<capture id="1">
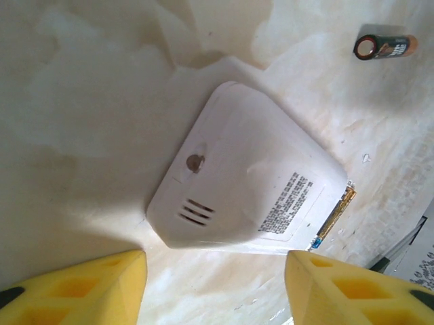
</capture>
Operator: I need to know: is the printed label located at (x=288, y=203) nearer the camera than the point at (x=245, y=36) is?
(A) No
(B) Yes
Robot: A
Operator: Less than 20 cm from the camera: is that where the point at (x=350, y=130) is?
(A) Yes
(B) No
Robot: A
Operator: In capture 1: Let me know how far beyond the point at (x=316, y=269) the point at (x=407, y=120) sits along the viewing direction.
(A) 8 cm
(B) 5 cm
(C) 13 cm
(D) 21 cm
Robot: C
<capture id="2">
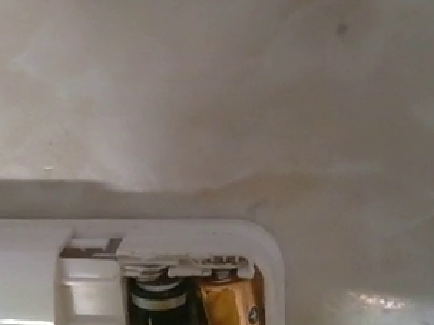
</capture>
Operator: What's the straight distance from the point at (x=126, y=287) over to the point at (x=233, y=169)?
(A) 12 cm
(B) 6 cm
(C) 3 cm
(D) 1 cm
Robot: C
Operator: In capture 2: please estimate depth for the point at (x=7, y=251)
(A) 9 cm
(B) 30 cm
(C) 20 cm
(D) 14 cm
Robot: A
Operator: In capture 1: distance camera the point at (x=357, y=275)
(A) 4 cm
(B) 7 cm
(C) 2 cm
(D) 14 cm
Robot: B
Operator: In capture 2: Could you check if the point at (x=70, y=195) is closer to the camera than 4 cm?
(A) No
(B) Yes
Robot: A
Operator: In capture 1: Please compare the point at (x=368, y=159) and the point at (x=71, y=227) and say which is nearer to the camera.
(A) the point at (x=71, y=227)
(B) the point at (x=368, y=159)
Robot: A
